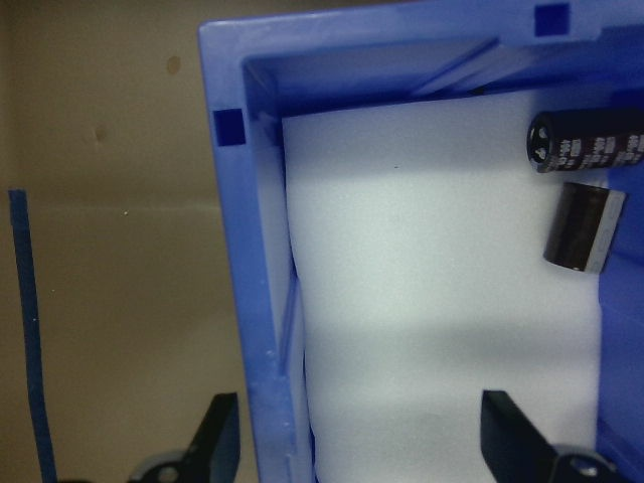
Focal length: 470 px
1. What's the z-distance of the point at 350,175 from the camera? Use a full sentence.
From the viewpoint of this photo, the point at 350,175 is 10 inches away.
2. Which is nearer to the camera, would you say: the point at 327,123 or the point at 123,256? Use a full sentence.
Between the point at 327,123 and the point at 123,256, the one more in the foreground is the point at 327,123.
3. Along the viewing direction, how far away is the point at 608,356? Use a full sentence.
The range from the camera to the point at 608,356 is 10 inches.
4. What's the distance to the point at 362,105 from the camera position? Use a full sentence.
The z-distance from the camera to the point at 362,105 is 10 inches.
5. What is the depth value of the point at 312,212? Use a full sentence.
Measured from the camera, the point at 312,212 is 10 inches away.
